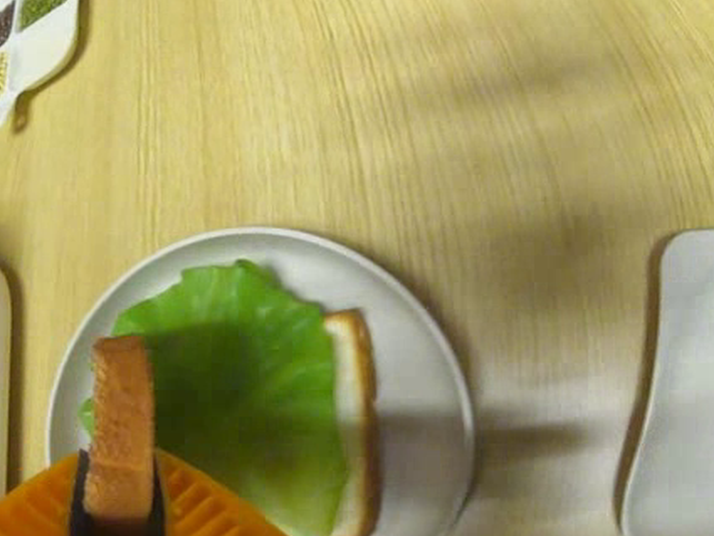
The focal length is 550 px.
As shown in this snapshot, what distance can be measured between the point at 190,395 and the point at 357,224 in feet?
0.358

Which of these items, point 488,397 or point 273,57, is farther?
point 273,57

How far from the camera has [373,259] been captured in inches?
9.36

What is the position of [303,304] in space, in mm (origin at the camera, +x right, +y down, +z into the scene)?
(-21, 16, 218)

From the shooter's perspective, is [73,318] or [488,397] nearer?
[488,397]

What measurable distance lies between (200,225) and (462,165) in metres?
0.135

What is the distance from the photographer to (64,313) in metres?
0.291

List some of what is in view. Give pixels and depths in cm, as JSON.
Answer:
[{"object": "round white plate", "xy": [432, 400], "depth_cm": 20.2}, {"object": "green lettuce leaf", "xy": [247, 383], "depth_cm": 21.1}]

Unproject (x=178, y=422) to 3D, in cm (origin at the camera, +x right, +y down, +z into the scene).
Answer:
(-6.9, 7.4, 21.1)

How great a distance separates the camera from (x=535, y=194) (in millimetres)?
218

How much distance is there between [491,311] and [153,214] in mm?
186

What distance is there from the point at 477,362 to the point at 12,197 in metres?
0.331

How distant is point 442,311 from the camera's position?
223 millimetres

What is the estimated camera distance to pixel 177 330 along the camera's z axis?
0.225 meters

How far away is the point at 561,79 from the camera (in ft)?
0.718

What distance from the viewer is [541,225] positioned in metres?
0.216

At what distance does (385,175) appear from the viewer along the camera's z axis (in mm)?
243
